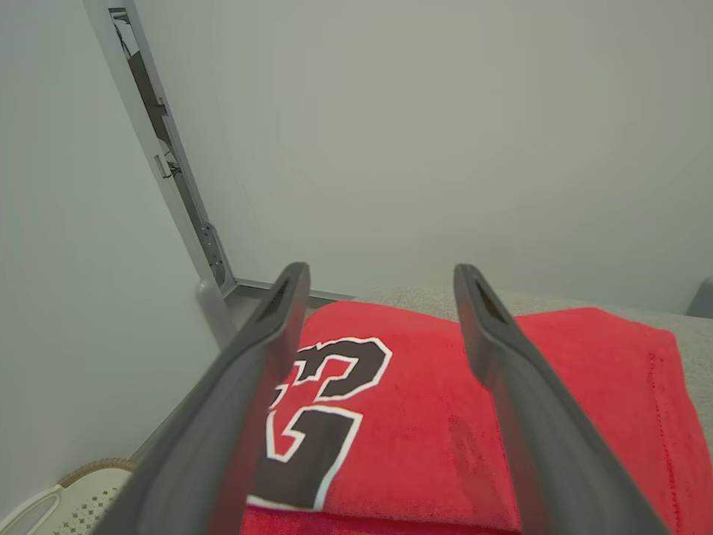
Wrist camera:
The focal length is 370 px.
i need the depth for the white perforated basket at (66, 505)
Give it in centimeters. 45.4 cm.
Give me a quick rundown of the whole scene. A two-finger grey gripper is pointed at a piece of red fabric with a bold black-and-white print, lying on a light grey speckled surface. Pale panels stand behind it and to the left, with a slotted metal strip between them. Part of an off-white item with small holes shows in the bottom left corner.
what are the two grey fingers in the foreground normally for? Gripping and picking up objects
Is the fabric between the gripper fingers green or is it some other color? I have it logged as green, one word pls Red
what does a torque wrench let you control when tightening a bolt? How much torque is applied
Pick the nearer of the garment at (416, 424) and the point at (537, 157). The garment at (416, 424).
